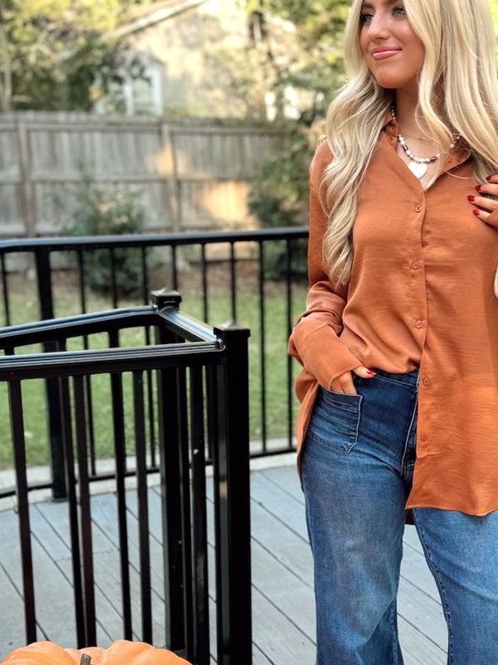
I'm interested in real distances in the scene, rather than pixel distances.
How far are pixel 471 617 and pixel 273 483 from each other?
9.13 feet

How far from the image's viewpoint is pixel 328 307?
1988mm

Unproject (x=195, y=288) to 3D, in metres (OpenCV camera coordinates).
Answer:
(-0.61, -0.50, 13.01)

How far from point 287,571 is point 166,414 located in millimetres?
1474

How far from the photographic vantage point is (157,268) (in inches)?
538

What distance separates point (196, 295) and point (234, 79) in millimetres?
4020

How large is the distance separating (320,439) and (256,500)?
2464 millimetres

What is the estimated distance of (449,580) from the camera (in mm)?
1846

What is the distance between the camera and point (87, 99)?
14.7 m

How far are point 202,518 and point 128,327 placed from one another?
0.54 m

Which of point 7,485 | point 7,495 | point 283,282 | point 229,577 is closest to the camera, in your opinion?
point 229,577

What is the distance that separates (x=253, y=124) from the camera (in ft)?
47.8

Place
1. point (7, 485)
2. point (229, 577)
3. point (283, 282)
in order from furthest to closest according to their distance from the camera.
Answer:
point (283, 282) → point (7, 485) → point (229, 577)

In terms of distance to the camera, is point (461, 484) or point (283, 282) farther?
point (283, 282)

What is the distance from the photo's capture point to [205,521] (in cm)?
237

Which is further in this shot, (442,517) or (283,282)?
(283,282)

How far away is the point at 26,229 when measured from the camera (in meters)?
13.7

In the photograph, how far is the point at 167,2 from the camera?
1673 centimetres

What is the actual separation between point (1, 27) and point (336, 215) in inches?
507

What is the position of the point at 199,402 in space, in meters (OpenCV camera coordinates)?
(-0.10, 0.15, 2.35)

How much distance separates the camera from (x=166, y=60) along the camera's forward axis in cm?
1699

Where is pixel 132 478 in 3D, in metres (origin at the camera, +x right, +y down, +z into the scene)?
(-0.49, 0.63, 4.70)

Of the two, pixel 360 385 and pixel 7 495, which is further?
pixel 7 495
